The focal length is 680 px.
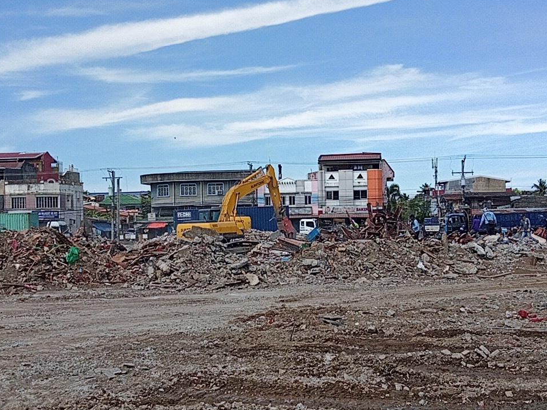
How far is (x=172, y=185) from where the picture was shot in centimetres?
7102

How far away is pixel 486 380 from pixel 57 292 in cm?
1512

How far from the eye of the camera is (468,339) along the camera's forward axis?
1122 centimetres

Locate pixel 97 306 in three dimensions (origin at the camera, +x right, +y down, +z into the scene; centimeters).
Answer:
(-454, 262, 1743)

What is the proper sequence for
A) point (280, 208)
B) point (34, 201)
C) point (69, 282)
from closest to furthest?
1. point (69, 282)
2. point (280, 208)
3. point (34, 201)

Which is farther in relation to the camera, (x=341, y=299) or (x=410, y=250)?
(x=410, y=250)

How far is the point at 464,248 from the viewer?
2724 cm

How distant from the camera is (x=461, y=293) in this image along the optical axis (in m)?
18.8

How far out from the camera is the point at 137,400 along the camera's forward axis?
7.78 metres

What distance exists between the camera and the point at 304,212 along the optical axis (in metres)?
72.3

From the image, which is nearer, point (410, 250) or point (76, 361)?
point (76, 361)

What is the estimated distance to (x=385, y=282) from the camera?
22.6 m

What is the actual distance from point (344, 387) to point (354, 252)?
16816 millimetres

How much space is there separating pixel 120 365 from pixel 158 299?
9.32 m

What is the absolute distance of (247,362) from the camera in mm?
9803

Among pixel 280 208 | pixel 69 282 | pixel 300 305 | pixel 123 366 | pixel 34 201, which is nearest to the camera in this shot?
pixel 123 366

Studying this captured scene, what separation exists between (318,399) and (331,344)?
324 centimetres

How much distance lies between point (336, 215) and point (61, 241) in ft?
155

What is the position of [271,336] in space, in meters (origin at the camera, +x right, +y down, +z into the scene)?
(-0.04, 2.31, 11.93)

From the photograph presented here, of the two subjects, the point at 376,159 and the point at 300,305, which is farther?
the point at 376,159

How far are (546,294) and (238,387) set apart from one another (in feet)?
38.3

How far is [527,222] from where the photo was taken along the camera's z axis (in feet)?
129

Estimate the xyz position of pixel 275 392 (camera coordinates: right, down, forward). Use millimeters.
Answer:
(23, 2233, 8112)
